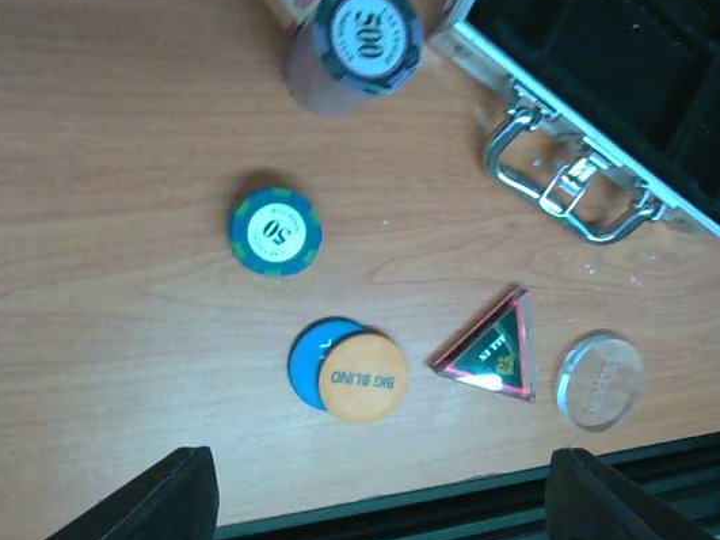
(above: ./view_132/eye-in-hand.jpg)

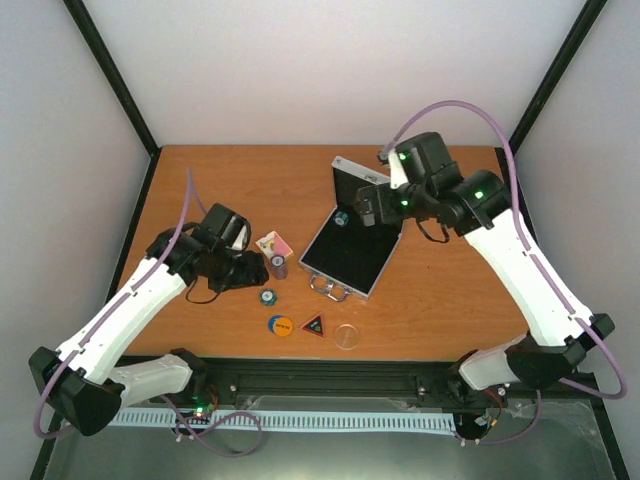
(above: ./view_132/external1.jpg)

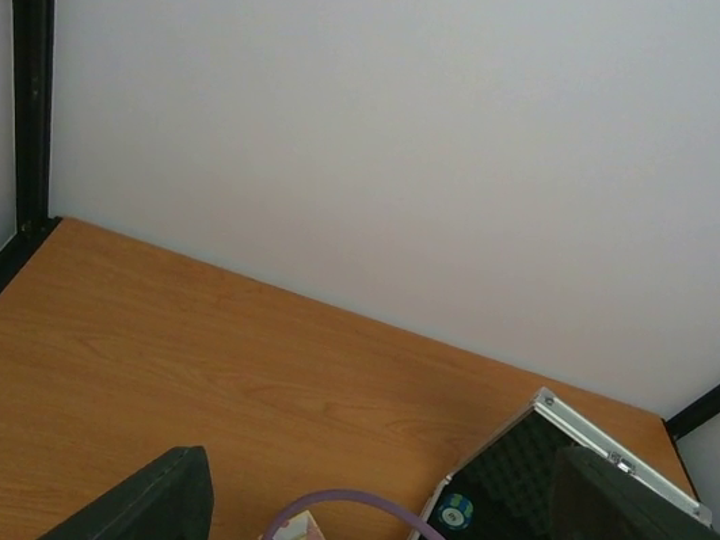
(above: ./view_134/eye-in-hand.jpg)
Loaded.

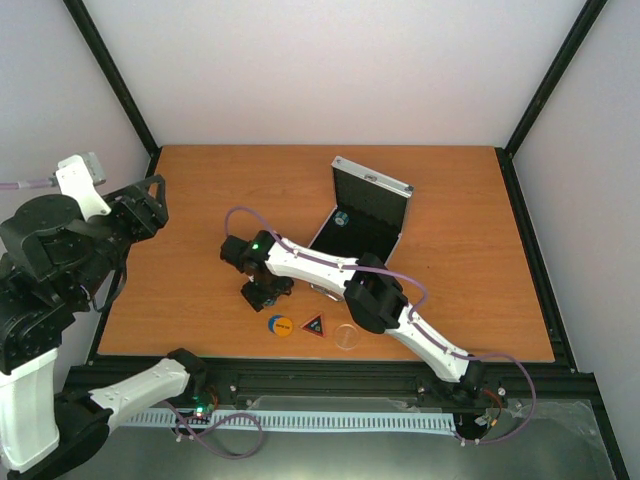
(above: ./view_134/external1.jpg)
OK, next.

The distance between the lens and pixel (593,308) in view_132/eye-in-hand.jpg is 32 centimeters.
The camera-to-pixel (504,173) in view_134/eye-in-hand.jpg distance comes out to 71 centimeters.
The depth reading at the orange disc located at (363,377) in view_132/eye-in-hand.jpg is 27 centimeters.
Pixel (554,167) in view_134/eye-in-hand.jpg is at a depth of 70 centimeters.
